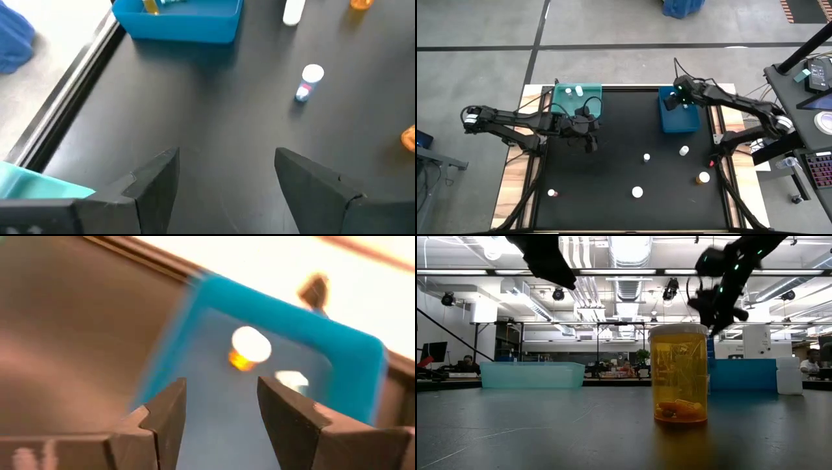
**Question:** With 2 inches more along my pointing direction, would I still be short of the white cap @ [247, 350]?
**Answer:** Yes.

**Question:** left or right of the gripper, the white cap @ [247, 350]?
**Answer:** Right.

